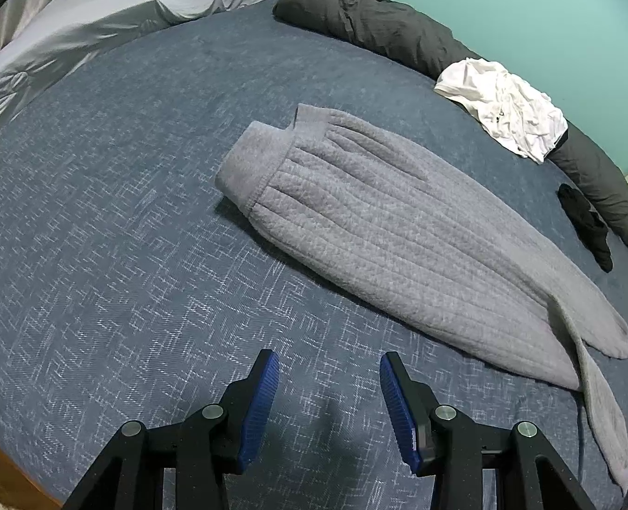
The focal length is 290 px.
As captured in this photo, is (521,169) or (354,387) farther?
(521,169)

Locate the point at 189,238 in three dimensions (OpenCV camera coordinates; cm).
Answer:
(-10.5, -1.5, 22.4)

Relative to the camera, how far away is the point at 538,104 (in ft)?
2.107

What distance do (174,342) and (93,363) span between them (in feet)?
0.222

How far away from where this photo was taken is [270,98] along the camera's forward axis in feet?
1.257

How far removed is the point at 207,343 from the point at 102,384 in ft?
0.290

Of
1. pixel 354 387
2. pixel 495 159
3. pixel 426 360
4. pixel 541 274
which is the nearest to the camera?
pixel 354 387

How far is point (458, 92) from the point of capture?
636 mm

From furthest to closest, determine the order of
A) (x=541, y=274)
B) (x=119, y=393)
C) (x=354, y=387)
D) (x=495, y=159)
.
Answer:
(x=495, y=159)
(x=541, y=274)
(x=354, y=387)
(x=119, y=393)

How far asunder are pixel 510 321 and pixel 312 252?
0.241m

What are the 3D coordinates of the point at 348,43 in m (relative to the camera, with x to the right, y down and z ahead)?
(0.089, -0.629, 0.669)

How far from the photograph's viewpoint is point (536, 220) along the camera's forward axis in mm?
460

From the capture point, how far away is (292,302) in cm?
22.5

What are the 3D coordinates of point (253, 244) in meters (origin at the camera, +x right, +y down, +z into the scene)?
(-0.052, -0.010, 0.242)

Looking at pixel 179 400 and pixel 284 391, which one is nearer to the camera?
pixel 179 400

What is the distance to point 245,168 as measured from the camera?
215 millimetres

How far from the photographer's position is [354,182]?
274 mm

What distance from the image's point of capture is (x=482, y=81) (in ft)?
2.038

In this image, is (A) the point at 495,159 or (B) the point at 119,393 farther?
(A) the point at 495,159

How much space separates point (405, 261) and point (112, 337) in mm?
254

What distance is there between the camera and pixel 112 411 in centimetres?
13.6

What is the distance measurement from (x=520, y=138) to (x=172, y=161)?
0.906 m

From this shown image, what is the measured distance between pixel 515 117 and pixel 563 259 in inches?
19.80
